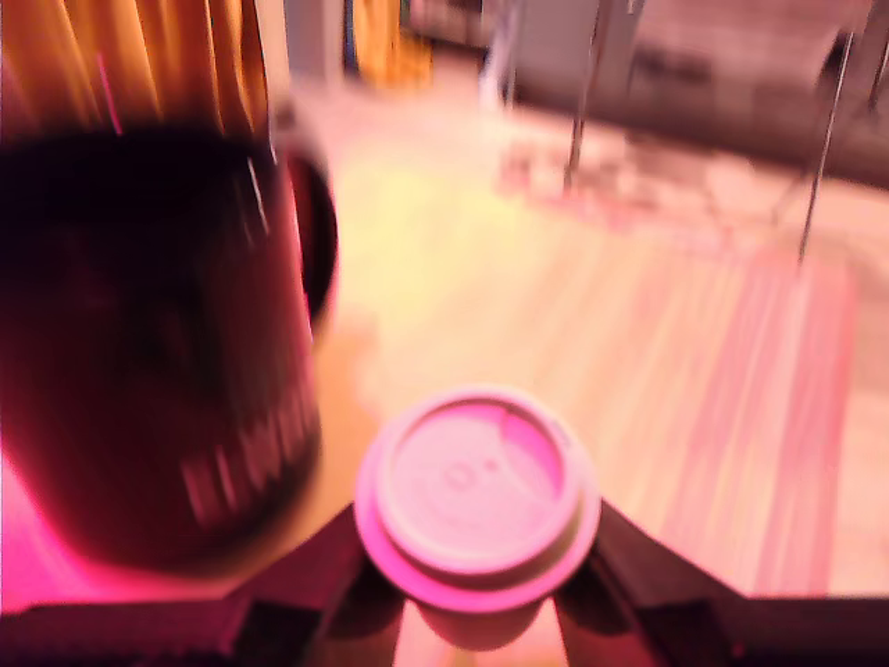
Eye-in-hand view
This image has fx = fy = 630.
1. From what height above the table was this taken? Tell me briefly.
The camera is at 163 millimeters.
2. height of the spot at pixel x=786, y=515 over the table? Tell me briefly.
It's 0 millimeters up.
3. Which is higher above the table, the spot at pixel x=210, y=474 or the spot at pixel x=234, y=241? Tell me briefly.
It's the spot at pixel x=234, y=241.
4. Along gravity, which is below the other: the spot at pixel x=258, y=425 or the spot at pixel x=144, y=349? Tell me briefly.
It's the spot at pixel x=258, y=425.
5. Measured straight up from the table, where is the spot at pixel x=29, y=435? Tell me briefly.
Its height is 59 millimeters.
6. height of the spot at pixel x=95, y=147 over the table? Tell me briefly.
It's 89 millimeters up.
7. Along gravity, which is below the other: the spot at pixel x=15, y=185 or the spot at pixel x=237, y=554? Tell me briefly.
The spot at pixel x=237, y=554 is lower.
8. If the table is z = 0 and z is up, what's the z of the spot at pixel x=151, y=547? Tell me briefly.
It's 18 millimeters up.
